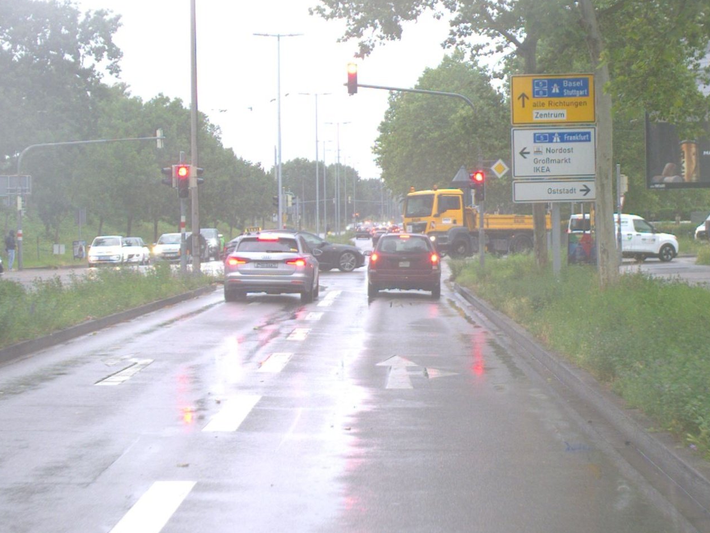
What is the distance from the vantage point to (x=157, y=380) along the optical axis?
19112 millimetres

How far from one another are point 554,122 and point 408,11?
422 centimetres

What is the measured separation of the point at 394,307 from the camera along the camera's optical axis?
147 feet

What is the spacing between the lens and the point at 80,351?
930 inches

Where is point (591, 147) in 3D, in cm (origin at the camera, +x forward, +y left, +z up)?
(4440, -542, 271)

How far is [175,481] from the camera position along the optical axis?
11.8 meters

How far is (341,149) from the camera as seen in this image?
147 feet

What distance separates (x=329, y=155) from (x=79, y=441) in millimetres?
31274

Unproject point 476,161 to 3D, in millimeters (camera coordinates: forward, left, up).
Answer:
(44782, -2800, 2415)

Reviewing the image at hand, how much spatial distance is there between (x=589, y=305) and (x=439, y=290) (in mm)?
20391

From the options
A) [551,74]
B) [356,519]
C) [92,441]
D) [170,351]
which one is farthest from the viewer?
[551,74]

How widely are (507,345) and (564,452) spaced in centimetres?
1041

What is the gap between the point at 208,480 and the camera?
12.0m

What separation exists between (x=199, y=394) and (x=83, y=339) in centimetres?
820

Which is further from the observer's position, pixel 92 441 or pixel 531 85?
pixel 531 85

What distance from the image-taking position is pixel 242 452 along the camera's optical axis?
1321cm

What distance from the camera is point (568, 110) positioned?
4443cm

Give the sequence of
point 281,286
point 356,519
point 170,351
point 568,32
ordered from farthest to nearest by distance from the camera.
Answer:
point 281,286, point 568,32, point 170,351, point 356,519

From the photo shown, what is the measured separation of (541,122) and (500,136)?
12.8ft

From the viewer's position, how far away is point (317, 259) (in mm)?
40222

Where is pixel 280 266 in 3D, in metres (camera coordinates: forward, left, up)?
(40.02, 1.53, 0.00)

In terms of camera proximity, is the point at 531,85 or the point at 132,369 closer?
the point at 132,369
